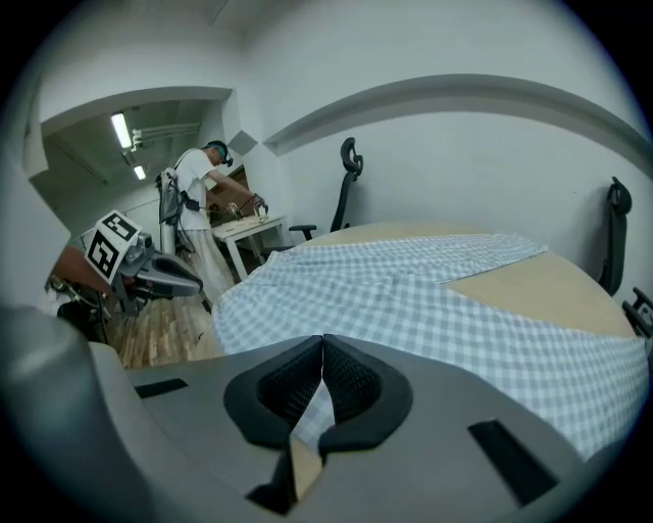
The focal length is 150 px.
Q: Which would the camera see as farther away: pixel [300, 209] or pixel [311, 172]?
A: Pixel [300, 209]
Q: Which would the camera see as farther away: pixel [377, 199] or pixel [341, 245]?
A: Pixel [377, 199]
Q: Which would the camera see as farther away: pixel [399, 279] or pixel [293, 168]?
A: Pixel [293, 168]
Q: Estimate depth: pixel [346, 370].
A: Roughly 7.4 centimeters
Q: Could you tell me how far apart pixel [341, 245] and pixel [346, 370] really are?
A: Roughly 41.4 centimeters
